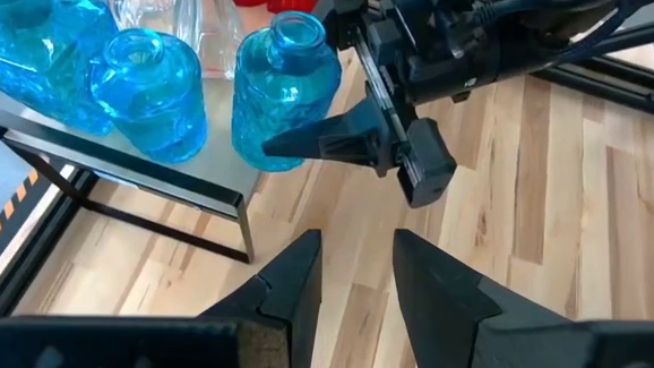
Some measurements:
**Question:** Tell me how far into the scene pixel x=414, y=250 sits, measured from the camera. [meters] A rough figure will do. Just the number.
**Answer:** 0.09

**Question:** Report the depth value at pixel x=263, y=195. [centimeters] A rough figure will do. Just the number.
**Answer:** 45

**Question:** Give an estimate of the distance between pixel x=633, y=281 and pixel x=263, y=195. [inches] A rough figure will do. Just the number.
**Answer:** 19

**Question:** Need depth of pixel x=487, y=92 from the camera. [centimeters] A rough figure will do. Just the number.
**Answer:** 55

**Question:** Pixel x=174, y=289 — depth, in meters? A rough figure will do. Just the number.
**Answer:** 0.39

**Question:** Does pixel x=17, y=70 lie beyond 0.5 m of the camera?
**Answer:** no

